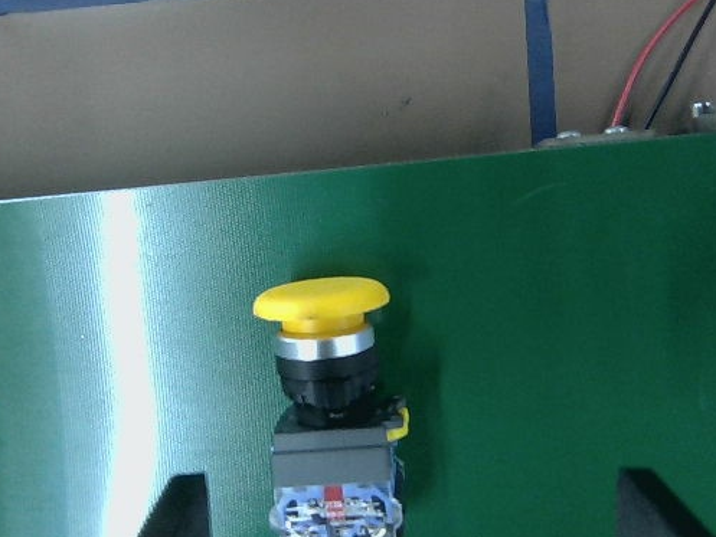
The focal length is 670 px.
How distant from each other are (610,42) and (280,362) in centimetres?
18.7

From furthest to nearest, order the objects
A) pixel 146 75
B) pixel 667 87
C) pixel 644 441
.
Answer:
pixel 146 75
pixel 667 87
pixel 644 441

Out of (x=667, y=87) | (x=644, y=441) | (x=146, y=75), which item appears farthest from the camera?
(x=146, y=75)

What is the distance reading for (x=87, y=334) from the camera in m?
0.224

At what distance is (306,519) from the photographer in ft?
0.634

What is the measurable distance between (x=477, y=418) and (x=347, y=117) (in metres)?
0.137

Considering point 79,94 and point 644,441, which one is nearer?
point 644,441

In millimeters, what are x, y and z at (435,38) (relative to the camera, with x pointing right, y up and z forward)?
(32, 96, 275)

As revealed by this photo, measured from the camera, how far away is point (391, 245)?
21.2cm

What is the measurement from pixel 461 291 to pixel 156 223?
101mm

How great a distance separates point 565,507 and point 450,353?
0.195ft

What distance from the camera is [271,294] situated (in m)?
0.206

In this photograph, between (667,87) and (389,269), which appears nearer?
(389,269)

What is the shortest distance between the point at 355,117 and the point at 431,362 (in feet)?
0.385

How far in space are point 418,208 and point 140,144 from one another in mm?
142

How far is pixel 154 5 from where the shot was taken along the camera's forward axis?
11.22 inches

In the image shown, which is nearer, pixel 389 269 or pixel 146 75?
pixel 389 269

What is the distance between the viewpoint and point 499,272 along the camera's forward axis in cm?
21.0

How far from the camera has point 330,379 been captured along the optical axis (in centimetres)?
19.4

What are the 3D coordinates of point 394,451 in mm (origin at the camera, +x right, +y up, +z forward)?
(11, -55, 203)

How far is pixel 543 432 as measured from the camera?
21.1 cm

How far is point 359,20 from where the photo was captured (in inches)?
10.94

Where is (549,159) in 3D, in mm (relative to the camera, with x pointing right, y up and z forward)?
(59, 34, 205)
